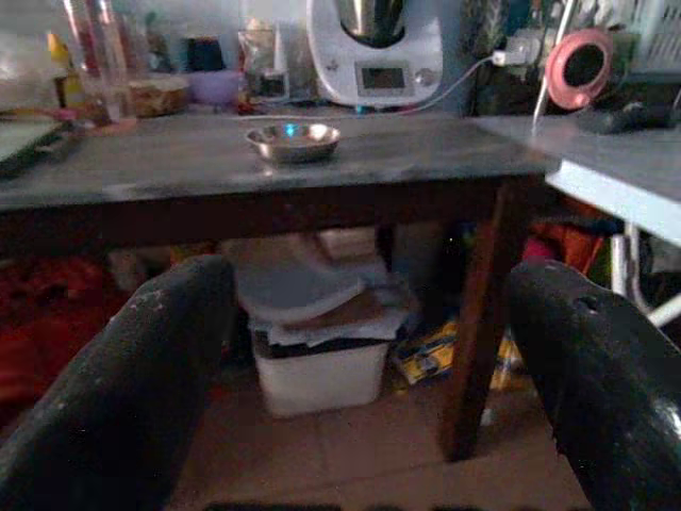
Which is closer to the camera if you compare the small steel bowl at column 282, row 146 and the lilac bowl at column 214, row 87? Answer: small steel bowl
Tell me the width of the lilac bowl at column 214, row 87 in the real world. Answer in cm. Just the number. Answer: 7
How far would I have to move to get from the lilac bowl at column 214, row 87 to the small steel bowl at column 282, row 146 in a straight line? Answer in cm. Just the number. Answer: 43
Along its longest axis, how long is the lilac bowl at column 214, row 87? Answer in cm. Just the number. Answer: 10
